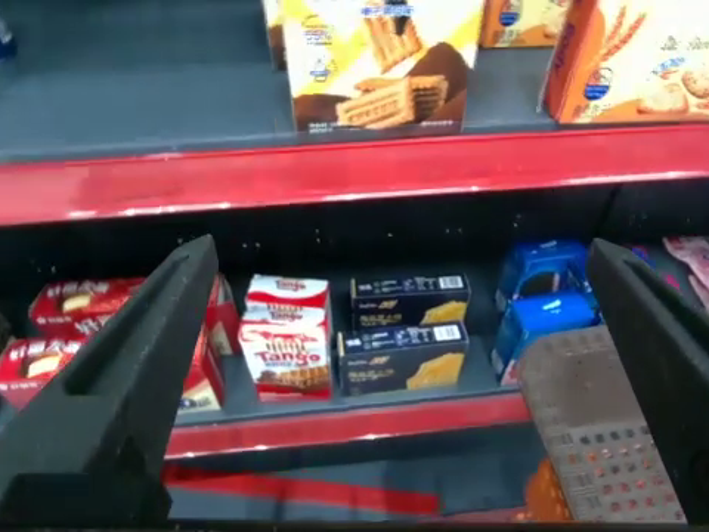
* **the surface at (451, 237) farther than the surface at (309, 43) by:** 57.1 centimeters.
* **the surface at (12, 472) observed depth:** 6.4 centimeters.
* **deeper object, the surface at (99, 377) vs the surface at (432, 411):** The surface at (432, 411).
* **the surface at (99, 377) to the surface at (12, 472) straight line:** 1.9 centimeters.
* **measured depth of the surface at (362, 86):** 29.5 centimeters.
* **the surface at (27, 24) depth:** 47.1 centimeters.
